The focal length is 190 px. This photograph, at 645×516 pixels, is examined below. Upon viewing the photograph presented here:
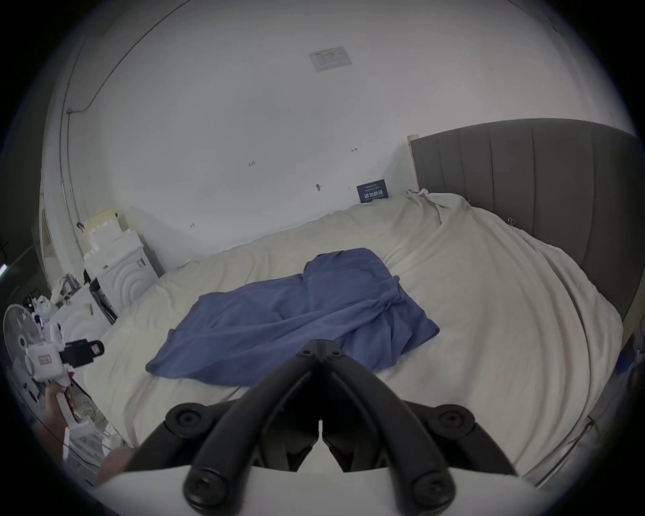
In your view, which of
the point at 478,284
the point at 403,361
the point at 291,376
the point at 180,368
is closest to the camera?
the point at 291,376

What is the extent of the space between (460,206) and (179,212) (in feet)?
5.532

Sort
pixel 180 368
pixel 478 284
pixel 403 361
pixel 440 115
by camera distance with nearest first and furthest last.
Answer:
pixel 403 361, pixel 478 284, pixel 180 368, pixel 440 115

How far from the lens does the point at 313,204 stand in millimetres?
1140

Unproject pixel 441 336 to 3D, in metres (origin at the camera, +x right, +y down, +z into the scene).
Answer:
(0.179, 0.118, 0.236)

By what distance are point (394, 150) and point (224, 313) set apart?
1.173 m

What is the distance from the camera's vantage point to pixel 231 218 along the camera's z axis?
3.892 feet

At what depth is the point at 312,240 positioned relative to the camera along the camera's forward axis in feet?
2.489

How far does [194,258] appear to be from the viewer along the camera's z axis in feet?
4.356

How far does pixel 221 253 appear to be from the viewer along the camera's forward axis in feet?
3.636

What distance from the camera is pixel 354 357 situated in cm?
25.0

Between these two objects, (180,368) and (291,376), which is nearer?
(291,376)

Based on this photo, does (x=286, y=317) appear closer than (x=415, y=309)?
No

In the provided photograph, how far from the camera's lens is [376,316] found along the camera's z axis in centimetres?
29.5

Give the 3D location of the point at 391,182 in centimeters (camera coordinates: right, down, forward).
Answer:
(42.0, -46.4, 105.8)

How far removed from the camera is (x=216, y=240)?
4.124ft

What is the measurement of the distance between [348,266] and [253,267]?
0.406 m

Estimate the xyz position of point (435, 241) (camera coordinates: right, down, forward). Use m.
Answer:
(0.284, -0.042, 0.426)

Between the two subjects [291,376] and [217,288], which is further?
[217,288]

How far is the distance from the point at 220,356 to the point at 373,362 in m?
0.300

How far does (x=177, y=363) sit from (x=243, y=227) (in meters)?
1.020

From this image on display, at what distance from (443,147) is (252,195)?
1.071 meters

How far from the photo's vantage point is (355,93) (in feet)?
2.713
